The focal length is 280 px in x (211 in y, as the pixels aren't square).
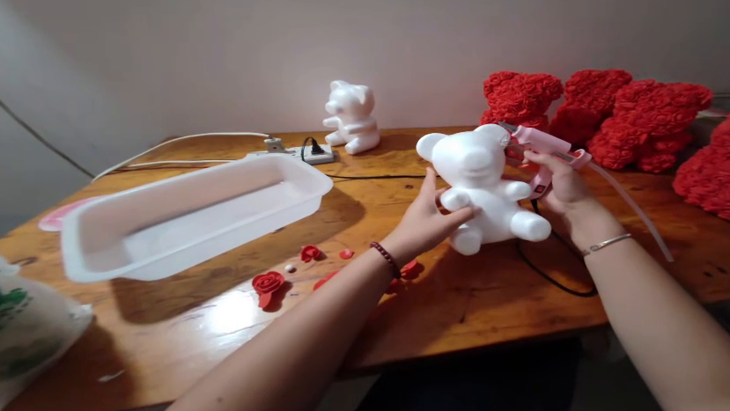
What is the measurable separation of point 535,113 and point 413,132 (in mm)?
348

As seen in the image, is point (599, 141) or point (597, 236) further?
point (599, 141)

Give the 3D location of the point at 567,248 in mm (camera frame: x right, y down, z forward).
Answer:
(275, 83, 347)

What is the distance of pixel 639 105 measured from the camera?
0.384 meters

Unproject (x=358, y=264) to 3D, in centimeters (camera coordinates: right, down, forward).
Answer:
(-0.2, 7.2, 29.0)

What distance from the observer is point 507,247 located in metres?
0.371

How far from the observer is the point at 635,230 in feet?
1.183

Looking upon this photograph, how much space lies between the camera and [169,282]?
1.419ft

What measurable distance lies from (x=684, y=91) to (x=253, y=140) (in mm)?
949

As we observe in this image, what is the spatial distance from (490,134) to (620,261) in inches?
9.19

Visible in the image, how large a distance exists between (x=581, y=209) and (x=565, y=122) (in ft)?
1.583

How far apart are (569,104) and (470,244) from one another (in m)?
0.588

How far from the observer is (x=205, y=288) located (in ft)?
1.363

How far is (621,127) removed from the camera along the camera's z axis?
42.8 cm

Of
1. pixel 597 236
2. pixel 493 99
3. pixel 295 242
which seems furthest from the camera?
pixel 493 99

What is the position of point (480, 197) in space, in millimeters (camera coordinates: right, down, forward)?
(137, -10, 315)

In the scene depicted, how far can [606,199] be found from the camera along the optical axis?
0.423 m

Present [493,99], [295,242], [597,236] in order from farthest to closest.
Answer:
[493,99], [295,242], [597,236]

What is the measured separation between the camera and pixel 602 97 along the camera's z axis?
1.571ft

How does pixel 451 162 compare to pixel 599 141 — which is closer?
pixel 451 162

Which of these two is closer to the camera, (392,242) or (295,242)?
(392,242)

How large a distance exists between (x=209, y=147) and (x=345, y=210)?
473mm

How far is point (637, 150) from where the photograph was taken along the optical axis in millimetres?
439
